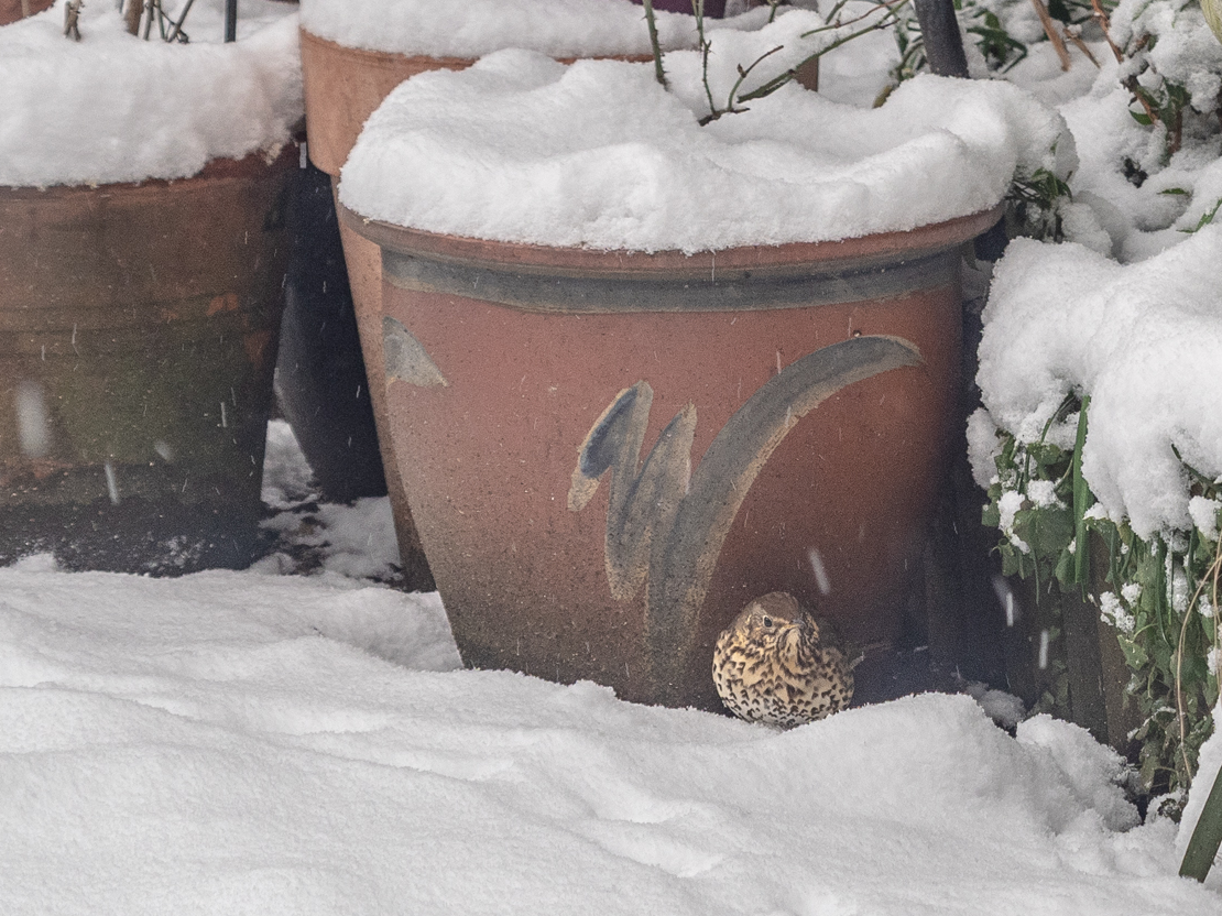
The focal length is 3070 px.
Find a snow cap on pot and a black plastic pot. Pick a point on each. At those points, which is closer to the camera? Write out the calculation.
Snow cap on pot: pixel (685, 163), depth: about 194.0 cm
Black plastic pot: pixel (324, 353), depth: about 245.0 cm
Depths: 194.0 < 245.0
Closer to the camera: snow cap on pot
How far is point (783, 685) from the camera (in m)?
1.939
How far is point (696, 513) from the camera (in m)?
1.975
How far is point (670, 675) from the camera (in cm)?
199.6
